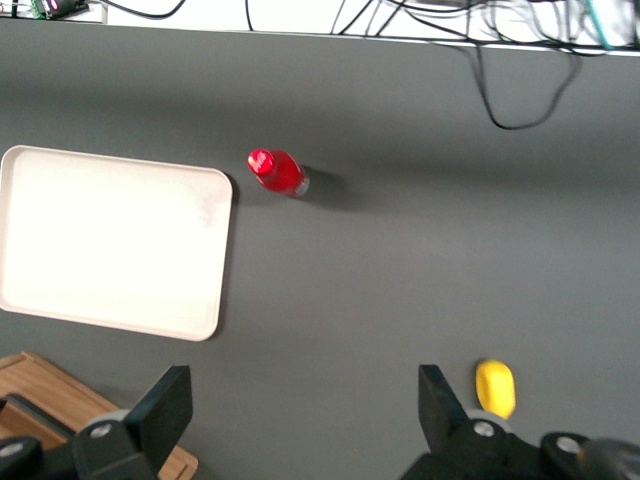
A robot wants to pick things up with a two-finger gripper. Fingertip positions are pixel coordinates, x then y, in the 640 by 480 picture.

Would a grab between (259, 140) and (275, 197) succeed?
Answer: Yes

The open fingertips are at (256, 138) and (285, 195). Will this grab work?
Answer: Yes

